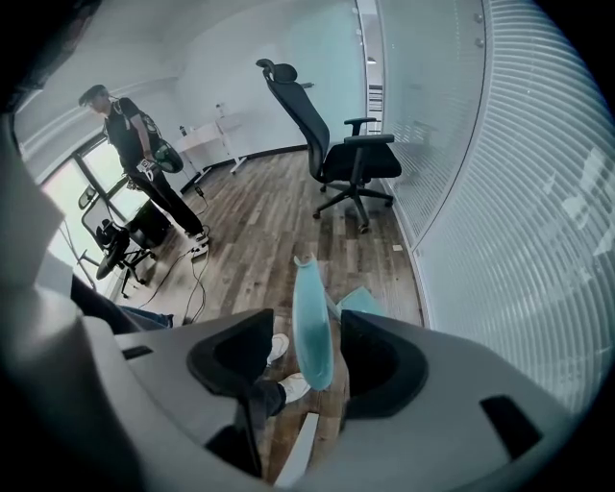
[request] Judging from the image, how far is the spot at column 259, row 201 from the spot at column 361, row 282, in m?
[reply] 1.336
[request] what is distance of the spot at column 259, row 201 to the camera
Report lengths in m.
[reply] 1.556
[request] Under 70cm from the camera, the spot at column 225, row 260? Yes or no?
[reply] no
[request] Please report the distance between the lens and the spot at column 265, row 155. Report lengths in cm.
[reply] 251.8
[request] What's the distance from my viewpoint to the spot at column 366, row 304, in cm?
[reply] 73.4
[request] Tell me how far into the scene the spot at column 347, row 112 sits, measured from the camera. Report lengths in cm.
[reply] 173.2
